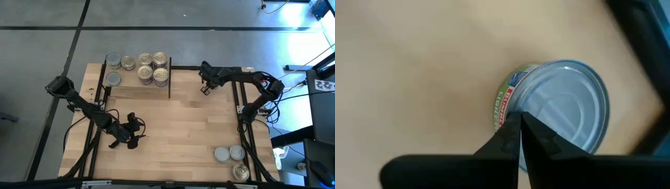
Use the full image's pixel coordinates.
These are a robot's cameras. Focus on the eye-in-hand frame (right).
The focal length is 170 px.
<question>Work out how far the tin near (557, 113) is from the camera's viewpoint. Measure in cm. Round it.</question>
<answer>12 cm</answer>
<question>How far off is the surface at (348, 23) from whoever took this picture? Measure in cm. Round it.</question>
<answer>9 cm</answer>
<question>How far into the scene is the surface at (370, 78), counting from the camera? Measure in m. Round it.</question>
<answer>0.10 m</answer>
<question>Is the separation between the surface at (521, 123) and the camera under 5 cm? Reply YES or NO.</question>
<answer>NO</answer>
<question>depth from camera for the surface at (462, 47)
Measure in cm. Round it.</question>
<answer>11 cm</answer>
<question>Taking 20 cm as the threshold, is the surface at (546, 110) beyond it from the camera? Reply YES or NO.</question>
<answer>NO</answer>
